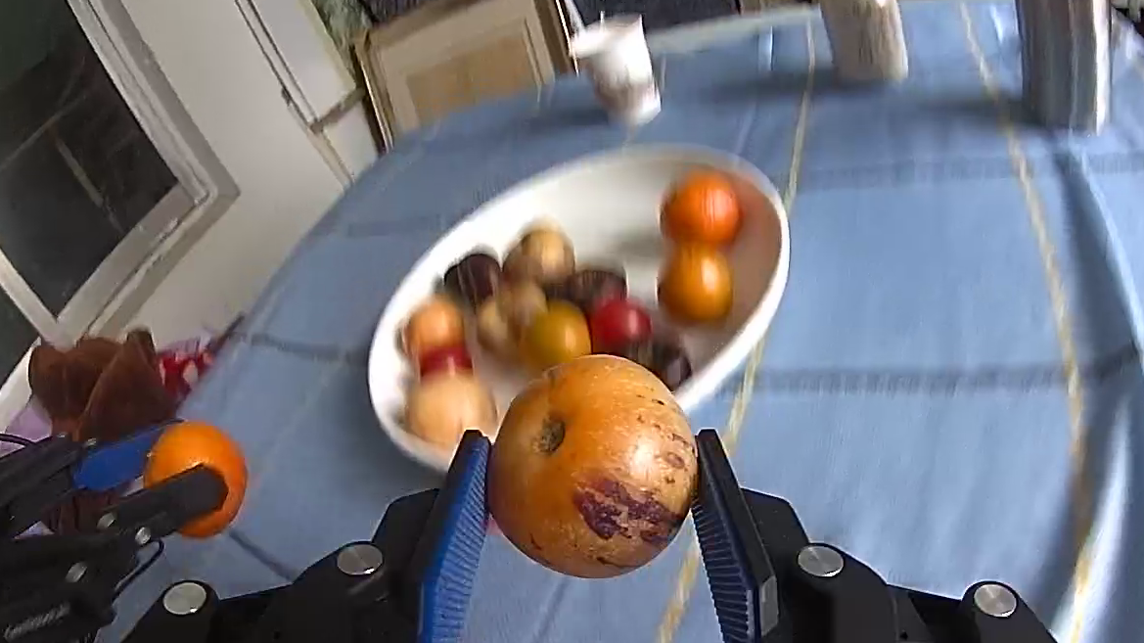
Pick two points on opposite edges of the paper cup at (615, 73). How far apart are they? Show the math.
Real span ~ 5.8 cm
Edge pixels: (591, 80), (652, 63)
Span in the image = sqrt((652 - 591)**2 + (80 - 63)**2) = 63 px
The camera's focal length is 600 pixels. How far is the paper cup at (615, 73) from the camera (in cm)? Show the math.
Depth = focal length * real span / span in the image = 600 * 5.8 / 63 = 55.2 cm
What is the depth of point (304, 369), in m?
0.446
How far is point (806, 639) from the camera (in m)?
0.062
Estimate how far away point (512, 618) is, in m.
0.231
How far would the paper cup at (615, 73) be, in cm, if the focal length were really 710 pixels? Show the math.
Depth = focal length * real span / span in the image = 710 * 5.8 / 63 = 65.4 cm
